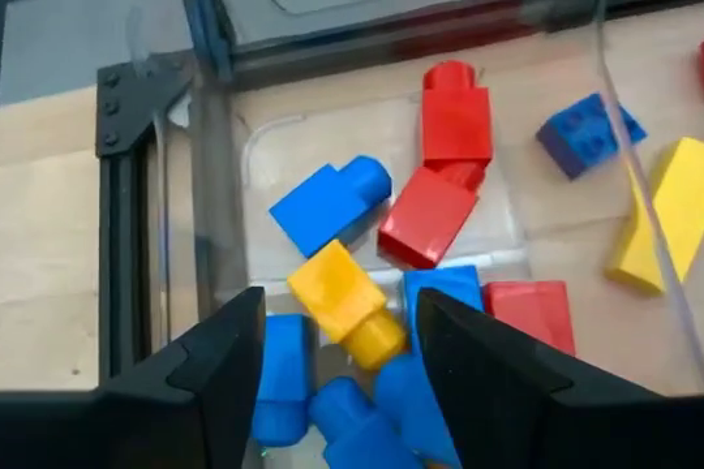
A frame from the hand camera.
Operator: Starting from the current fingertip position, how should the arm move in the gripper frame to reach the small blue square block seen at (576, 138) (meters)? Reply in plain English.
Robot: The displacement from the fingertips to the small blue square block seen at (576, 138) in the end-effector frame is 0.125 m right, 0.031 m up and 0.114 m forward.
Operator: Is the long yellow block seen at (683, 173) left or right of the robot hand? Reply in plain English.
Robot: To reach the long yellow block seen at (683, 173), the hand has to go right.
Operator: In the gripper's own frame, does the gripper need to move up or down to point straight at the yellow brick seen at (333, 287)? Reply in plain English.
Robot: To aim directly at the yellow brick seen at (333, 287), the end effector must shift, in its own frame, down.
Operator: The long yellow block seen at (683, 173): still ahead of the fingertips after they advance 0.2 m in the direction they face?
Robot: no
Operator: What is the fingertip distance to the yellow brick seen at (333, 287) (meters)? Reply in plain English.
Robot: The straight-line distance between the gripper tips and the yellow brick seen at (333, 287) is 0.077 m.
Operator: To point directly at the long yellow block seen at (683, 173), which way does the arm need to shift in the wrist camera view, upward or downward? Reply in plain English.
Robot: To be aimed dead at the long yellow block seen at (683, 173), I should move in my camera view up.
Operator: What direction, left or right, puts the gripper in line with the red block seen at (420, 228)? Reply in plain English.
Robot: In this image, the red block seen at (420, 228) sits on the gripper's right.
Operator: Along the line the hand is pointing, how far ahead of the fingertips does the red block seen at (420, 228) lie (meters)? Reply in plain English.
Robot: The remaining forward travel before the fingers are even with the red block seen at (420, 228) is 0.082 m.
